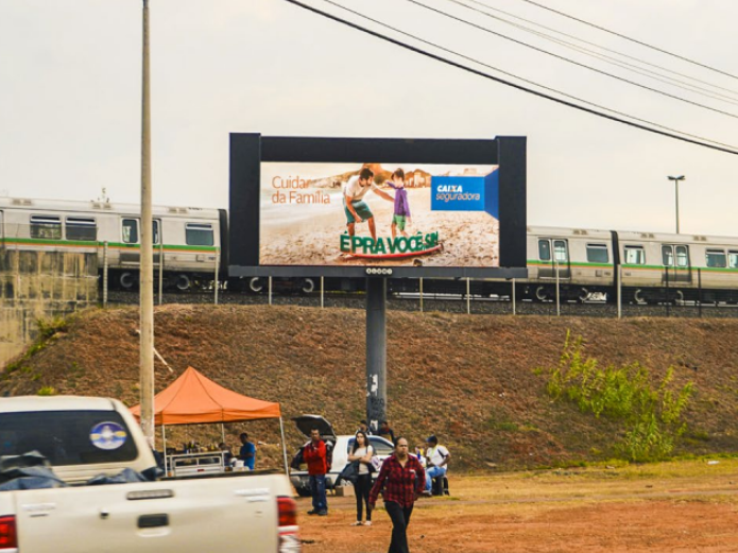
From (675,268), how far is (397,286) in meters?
13.4

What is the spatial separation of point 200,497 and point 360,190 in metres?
24.7

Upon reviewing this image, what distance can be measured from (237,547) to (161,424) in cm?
1780

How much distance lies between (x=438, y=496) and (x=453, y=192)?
9467mm

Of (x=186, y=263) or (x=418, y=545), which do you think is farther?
(x=186, y=263)

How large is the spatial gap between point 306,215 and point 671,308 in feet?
83.0

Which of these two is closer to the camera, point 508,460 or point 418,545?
point 418,545

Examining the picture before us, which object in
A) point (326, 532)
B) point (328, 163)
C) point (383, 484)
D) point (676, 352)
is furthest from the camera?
point (676, 352)

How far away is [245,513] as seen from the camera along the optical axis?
22.2 ft

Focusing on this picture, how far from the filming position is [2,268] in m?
38.2

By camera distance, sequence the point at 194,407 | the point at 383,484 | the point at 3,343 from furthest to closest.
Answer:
the point at 3,343, the point at 194,407, the point at 383,484

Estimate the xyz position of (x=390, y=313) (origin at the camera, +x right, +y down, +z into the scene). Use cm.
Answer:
(82, 143, 4374)

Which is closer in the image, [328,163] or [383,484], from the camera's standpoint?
[383,484]

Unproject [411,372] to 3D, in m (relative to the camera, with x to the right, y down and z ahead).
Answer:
(1.51, 3.40, 40.35)

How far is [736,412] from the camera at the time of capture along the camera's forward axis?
42278 millimetres

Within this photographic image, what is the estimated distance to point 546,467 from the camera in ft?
115

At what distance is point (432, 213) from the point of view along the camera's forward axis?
31.2 m

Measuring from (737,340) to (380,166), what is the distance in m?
24.3

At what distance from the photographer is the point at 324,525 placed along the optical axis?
768 inches

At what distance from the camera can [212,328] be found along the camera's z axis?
40207 mm

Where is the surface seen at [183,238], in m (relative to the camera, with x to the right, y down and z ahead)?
(-7.10, -1.46, 43.18)

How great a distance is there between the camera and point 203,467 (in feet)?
76.9

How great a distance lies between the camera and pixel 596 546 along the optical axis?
49.2 feet
